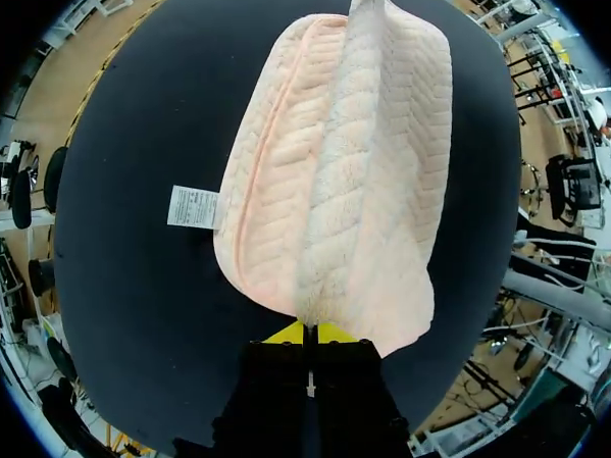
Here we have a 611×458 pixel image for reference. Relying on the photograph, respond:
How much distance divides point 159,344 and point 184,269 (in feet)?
0.34

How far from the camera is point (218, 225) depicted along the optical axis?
0.548 feet

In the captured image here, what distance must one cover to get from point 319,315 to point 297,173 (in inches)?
3.94

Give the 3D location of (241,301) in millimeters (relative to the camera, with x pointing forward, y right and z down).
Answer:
(184, -59, 66)

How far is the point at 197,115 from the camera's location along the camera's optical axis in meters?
0.17

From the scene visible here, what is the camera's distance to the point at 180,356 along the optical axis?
7.02 inches

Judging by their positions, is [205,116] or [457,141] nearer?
[205,116]

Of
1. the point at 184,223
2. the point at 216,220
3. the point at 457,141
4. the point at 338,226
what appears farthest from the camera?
the point at 457,141

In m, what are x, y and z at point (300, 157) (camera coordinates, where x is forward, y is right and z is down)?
(0.155, -0.004, -0.053)

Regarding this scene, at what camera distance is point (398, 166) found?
0.17 meters

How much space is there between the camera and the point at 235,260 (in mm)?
167

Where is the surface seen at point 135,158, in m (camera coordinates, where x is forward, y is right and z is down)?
(0.159, -0.171, -0.073)

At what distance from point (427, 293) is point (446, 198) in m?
0.11

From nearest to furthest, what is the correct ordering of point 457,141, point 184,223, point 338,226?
point 338,226
point 184,223
point 457,141

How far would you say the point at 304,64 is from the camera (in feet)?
0.48

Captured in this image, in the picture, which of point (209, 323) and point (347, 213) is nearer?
point (347, 213)

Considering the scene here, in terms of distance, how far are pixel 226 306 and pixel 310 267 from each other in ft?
0.36

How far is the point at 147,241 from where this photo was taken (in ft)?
0.55

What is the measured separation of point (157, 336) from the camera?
17.4 centimetres

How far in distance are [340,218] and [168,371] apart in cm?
25.7

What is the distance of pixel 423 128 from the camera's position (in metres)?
0.17

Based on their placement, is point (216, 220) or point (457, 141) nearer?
point (216, 220)

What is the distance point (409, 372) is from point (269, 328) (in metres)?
0.20
